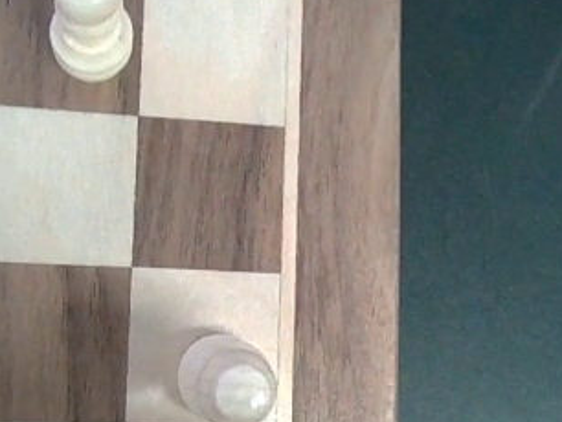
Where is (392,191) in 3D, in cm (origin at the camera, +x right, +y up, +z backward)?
(2.4, 0.4, -15.4)

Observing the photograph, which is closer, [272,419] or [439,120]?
[272,419]

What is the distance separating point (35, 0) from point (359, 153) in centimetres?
7.2

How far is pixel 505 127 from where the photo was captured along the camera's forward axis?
0.189 m

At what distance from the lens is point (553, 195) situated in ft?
0.617

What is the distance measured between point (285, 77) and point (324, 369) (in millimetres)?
61

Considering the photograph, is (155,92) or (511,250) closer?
(155,92)

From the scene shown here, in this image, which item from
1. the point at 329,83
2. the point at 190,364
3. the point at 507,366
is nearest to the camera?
the point at 190,364

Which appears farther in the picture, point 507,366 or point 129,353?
point 507,366

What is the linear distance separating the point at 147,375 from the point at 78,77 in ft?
0.198

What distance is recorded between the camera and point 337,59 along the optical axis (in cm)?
15.7

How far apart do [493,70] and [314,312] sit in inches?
3.42

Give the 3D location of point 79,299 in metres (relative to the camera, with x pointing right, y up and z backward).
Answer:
(-0.039, -0.017, -0.138)

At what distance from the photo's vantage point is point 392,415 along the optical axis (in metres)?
0.146

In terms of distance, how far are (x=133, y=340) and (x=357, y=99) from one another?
2.70 inches

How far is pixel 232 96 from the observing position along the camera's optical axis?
0.151 meters

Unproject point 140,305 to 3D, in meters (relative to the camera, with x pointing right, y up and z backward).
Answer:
(-0.028, -0.019, -0.140)

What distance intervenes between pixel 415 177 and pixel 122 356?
0.086 m

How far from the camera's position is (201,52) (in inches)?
5.98

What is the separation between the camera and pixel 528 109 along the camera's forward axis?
0.191 meters

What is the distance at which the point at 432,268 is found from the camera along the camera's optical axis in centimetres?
17.8

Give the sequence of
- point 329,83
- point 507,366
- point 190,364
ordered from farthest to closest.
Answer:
point 507,366 → point 329,83 → point 190,364

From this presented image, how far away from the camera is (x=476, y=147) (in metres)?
0.186
